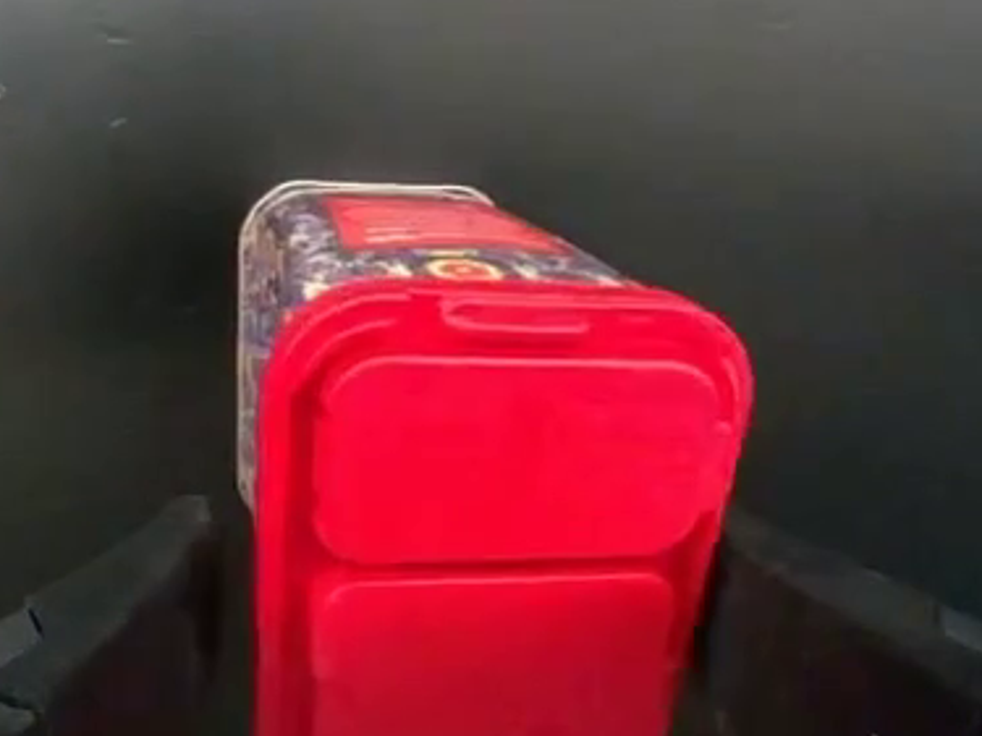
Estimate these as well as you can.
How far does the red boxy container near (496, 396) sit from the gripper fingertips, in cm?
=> 3.6
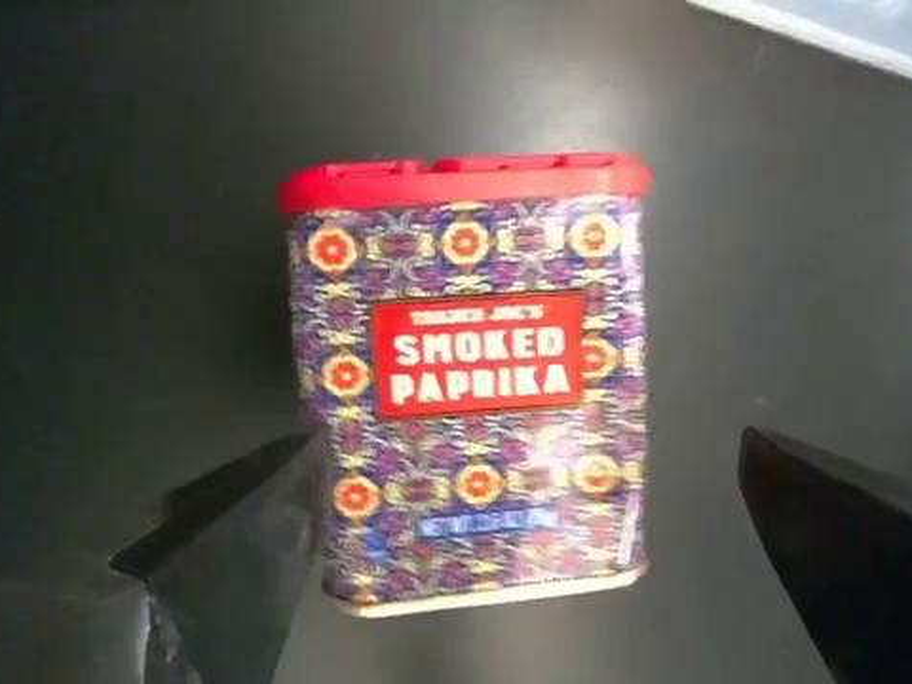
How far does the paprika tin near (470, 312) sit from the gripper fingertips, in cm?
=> 2.8
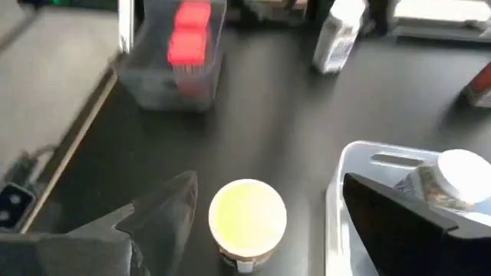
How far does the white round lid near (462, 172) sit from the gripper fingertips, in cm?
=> 19.0
